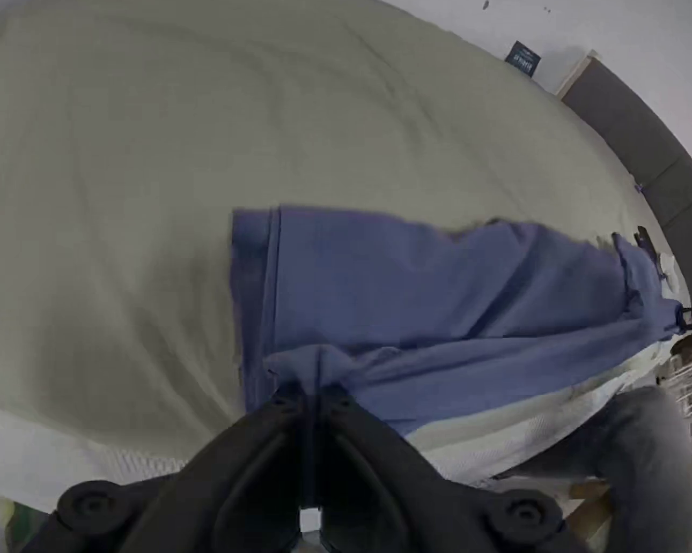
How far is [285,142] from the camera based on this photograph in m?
0.195

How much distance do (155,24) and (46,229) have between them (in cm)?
30.3

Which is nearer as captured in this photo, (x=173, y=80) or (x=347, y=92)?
(x=173, y=80)

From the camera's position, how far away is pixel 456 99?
36.5 centimetres

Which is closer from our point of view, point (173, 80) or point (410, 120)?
point (173, 80)

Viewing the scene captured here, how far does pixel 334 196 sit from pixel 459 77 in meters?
0.446

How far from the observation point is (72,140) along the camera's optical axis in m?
0.134

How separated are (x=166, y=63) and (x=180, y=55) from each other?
0.021 metres

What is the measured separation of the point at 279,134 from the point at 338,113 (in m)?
0.067

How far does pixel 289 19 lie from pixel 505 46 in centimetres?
114.6

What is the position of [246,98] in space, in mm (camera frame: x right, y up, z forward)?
(-77, 142, 205)

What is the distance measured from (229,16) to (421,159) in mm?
327

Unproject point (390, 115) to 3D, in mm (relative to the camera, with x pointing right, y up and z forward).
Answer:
(45, 153, 264)

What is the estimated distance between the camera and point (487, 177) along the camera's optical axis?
0.278 metres

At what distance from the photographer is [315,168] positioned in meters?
0.193

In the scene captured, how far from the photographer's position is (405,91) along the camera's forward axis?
0.308 metres

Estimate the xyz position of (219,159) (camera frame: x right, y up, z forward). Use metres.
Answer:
(-0.079, 0.074, 0.170)

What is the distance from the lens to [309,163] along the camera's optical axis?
0.635 ft

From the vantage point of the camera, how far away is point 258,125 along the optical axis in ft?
0.639

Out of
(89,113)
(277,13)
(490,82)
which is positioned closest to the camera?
(89,113)

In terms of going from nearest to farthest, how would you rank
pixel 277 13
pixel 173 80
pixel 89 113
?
1. pixel 89 113
2. pixel 173 80
3. pixel 277 13

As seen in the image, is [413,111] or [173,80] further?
[413,111]

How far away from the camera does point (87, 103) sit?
15.0 centimetres
